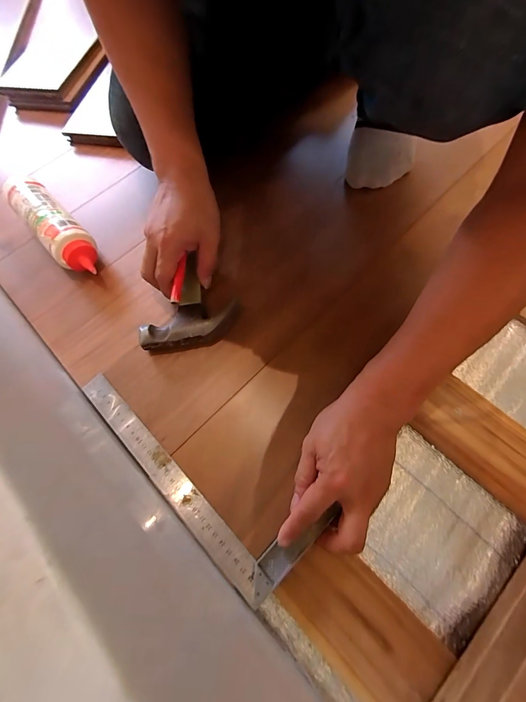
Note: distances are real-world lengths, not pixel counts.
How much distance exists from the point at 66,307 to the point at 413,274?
470 millimetres

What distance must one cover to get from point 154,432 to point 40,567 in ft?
0.742

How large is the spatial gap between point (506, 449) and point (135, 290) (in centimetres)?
48.3

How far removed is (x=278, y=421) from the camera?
1.211 ft

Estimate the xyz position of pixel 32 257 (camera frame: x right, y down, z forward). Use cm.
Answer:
(-34.2, -13.9, 49.3)

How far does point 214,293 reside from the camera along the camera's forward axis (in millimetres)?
438

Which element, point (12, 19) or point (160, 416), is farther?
point (12, 19)

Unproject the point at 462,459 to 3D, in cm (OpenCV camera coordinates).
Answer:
(21.6, 11.7, 35.9)

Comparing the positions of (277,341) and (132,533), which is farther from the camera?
(277,341)

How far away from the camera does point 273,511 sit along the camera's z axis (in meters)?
0.330

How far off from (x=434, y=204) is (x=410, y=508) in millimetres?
420

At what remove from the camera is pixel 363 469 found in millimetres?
293

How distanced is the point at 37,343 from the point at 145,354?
0.146 meters

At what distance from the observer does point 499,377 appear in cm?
39.3

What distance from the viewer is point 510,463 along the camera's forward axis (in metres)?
0.348

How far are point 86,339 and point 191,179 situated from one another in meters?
0.238

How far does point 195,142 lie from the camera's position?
0.378 m

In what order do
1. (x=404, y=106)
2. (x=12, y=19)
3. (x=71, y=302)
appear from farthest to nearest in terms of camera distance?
1. (x=12, y=19)
2. (x=71, y=302)
3. (x=404, y=106)

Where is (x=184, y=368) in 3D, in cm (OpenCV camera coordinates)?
(-9.6, 2.2, 40.5)

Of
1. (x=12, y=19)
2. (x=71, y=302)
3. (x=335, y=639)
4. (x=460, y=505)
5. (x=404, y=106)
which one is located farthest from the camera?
(x=12, y=19)

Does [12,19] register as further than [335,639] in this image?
Yes

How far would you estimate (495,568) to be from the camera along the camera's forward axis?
0.320 metres

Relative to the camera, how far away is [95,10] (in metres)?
0.319
